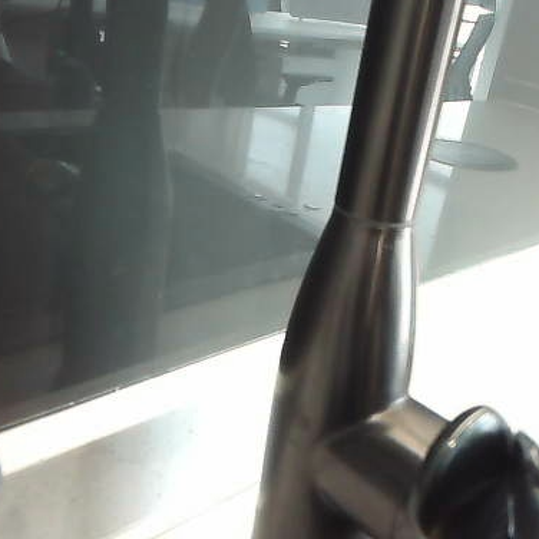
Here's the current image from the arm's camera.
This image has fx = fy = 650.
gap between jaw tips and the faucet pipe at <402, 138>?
Distance is 0.096 m.
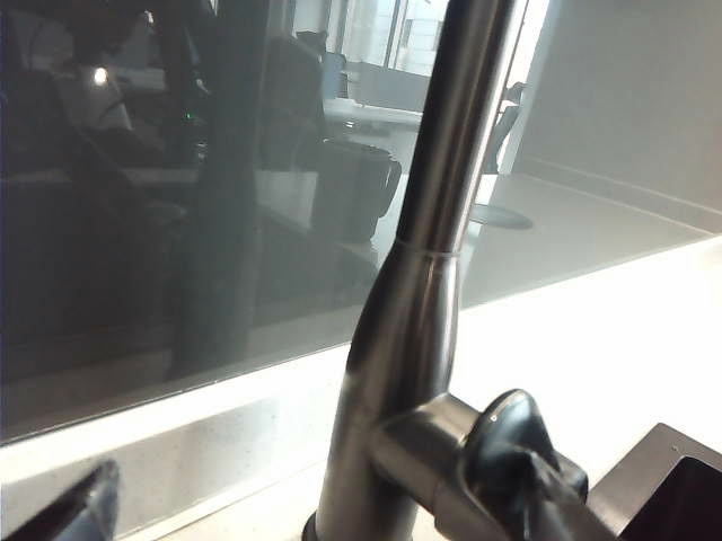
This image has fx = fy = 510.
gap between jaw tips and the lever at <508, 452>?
Distance is 0.038 m.
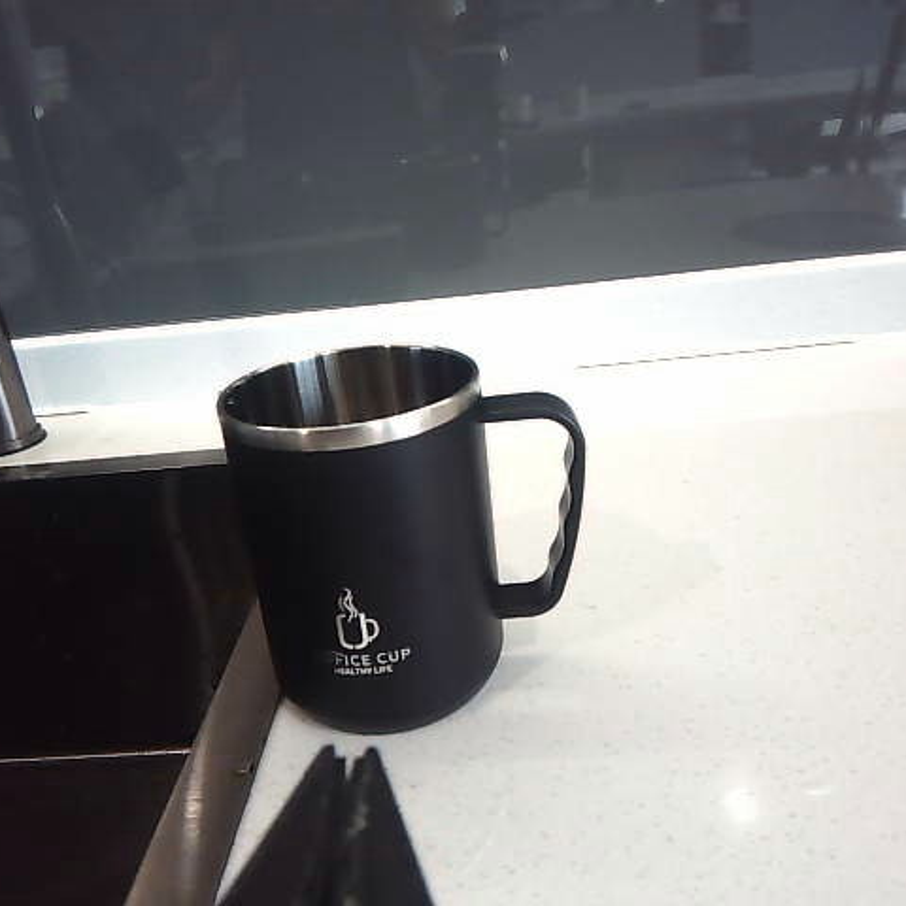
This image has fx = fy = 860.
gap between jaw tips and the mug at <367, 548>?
Distance is 0.152 m.
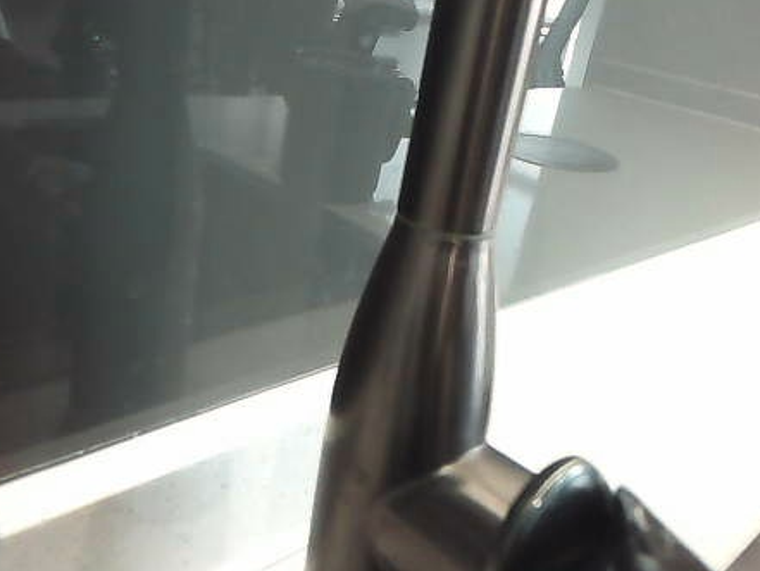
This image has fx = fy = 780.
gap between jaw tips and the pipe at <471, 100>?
Distance is 0.097 m.
